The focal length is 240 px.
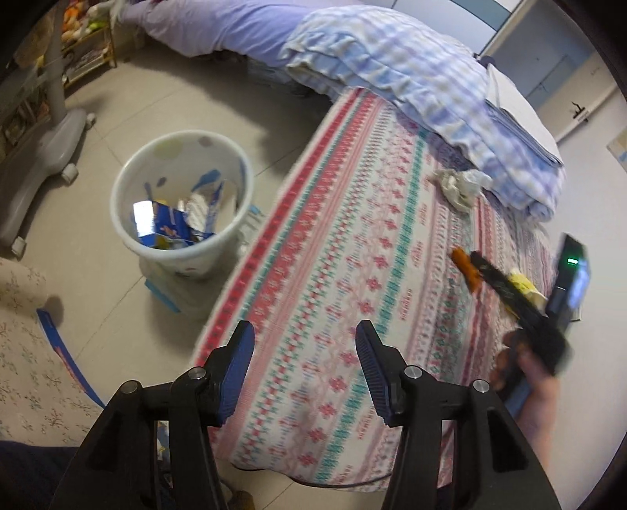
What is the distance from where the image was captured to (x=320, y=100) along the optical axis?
2.732 ft

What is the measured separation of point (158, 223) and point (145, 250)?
6.1 centimetres

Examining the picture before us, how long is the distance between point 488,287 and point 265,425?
14.92 inches

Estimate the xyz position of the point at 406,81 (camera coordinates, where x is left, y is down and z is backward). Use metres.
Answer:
(-0.189, -0.345, -0.327)

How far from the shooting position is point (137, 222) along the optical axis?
0.784 ft

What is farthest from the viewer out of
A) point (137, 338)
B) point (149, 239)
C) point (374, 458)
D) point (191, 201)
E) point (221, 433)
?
point (137, 338)

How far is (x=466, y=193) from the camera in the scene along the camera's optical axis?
311 mm

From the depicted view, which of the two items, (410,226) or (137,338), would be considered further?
(137,338)

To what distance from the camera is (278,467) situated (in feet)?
0.559

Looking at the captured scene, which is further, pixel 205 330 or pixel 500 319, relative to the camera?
pixel 500 319

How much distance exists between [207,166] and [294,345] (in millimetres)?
282

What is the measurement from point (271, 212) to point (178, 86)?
954 mm

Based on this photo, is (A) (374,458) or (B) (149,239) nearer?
(A) (374,458)

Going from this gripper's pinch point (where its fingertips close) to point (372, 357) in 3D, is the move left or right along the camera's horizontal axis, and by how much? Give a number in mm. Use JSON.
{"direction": "right", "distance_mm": 26}

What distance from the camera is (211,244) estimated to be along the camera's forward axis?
0.241 meters

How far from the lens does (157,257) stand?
0.718ft

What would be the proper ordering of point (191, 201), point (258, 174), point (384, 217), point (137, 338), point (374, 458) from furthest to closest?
point (258, 174) > point (137, 338) > point (191, 201) > point (384, 217) > point (374, 458)

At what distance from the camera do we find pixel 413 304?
26.4 centimetres

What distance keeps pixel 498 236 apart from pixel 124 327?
0.836m

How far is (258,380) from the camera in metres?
0.197

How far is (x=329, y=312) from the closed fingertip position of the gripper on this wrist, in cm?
10.7

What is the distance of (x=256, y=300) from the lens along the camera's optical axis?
0.723ft

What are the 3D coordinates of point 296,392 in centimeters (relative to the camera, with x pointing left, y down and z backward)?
(1.0, 11.8, -20.2)

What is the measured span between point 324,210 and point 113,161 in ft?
2.430

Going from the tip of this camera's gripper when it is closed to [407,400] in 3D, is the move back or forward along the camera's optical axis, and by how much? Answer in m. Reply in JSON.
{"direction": "back", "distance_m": 0.066}

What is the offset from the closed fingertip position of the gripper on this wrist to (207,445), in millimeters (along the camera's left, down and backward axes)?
(27, 16, 82)

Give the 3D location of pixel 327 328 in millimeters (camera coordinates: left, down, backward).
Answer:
(-20, 62, -229)
